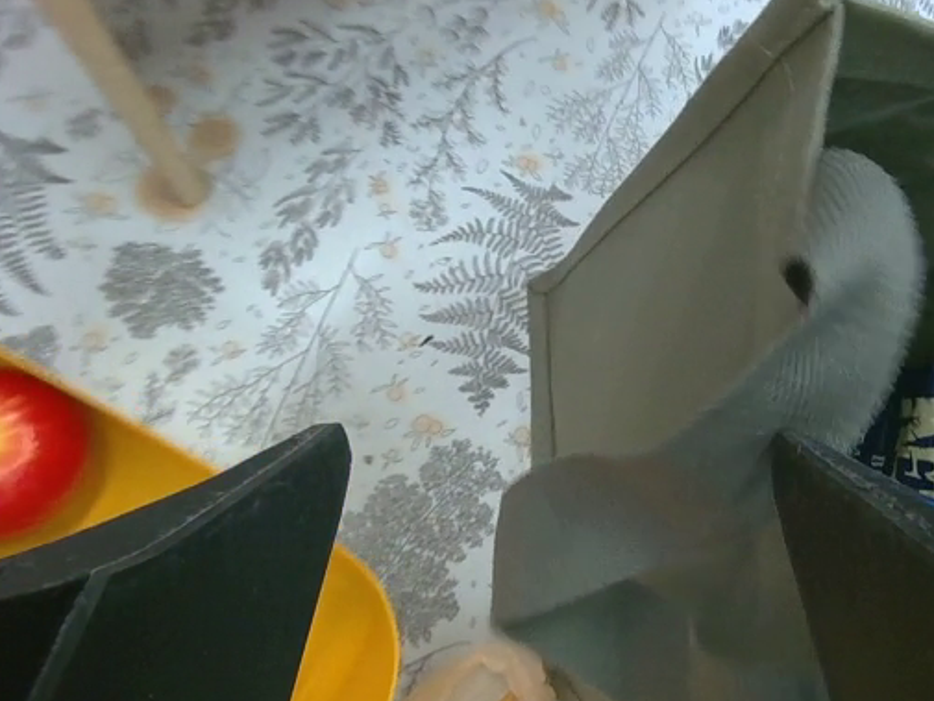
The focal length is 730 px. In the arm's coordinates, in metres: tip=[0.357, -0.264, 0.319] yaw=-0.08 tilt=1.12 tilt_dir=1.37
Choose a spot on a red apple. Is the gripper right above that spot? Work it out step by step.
Red apple: at (37, 430)
Spot straight below the gripper: (448, 500)
Error right in the picture ~ -0.193 m
Error up in the picture ~ 0.026 m
Picture right, in the arm's axes = (cos(yaw), sin(yaw)) = (cos(-0.08), sin(-0.08)) = (0.997, -0.080)
Picture up, in the arm's axes = (-sin(yaw), cos(yaw)) = (0.080, 0.997)
Move = error right * picture right + error up * picture up = -0.193 * (0.997, -0.080) + 0.026 * (0.080, 0.997) = (-0.190, 0.041) m
Goal = tip + move = (0.357, -0.264) + (-0.190, 0.041) = (0.167, -0.223) m
Distance to move = sqrt((-0.190)**2 + 0.041**2) = 0.194 m
Lined up (within 0.02 m)? 0.194 >= 0.02, so no
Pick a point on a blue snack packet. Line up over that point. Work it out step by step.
Blue snack packet: at (931, 433)
Spot straight below the gripper: (448, 500)
Error right in the picture ~ 0.236 m
Error up in the picture ~ 0.032 m
Picture right, in the arm's axes = (cos(yaw), sin(yaw)) = (cos(-0.08), sin(-0.08)) = (0.997, -0.080)
Picture up, in the arm's axes = (-sin(yaw), cos(yaw)) = (0.080, 0.997)
Move = error right * picture right + error up * picture up = 0.236 * (0.997, -0.080) + 0.032 * (0.080, 0.997) = (0.238, 0.013) m
Goal = tip + move = (0.357, -0.264) + (0.238, 0.013) = (0.595, -0.251) m
Distance to move = sqrt(0.238**2 + 0.013**2) = 0.238 m
Lined up before moving (within 0.02 m)? 0.238 >= 0.02, so no
